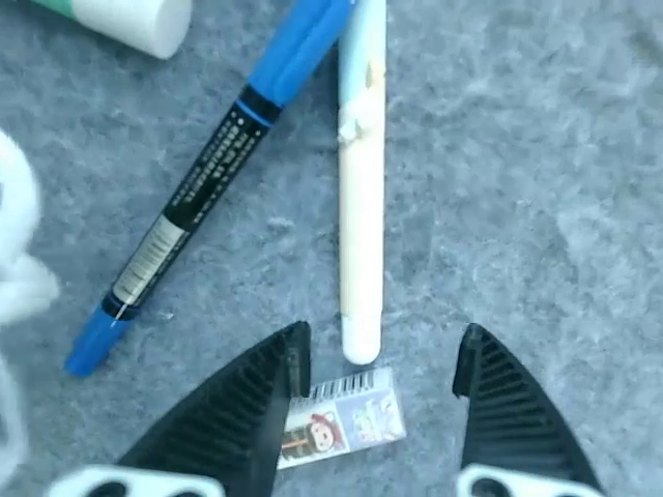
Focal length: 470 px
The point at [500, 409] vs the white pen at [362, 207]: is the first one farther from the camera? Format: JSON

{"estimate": false}

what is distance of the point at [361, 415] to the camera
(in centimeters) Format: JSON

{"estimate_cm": 13.0}

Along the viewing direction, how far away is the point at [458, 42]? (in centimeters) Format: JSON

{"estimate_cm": 12.5}

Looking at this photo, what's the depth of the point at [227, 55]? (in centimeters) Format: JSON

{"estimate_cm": 12.9}

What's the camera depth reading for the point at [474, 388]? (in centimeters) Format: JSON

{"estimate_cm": 10.0}

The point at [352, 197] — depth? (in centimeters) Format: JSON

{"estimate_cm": 12.7}

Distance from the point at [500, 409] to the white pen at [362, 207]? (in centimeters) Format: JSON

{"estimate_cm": 6.1}

